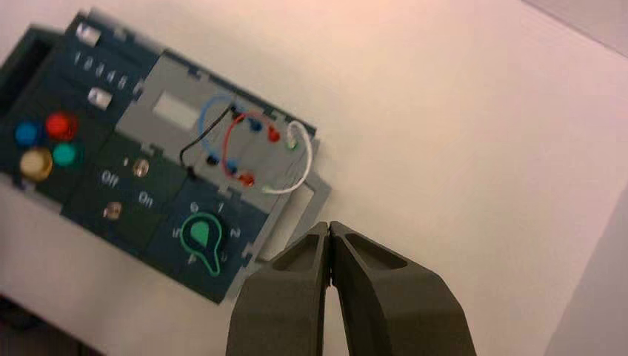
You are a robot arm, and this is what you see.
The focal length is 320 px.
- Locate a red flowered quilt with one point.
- This photo doesn't show any red flowered quilt.
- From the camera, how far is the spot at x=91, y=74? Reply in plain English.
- From the lens, the spot at x=91, y=74 is about 35.2 centimetres away.
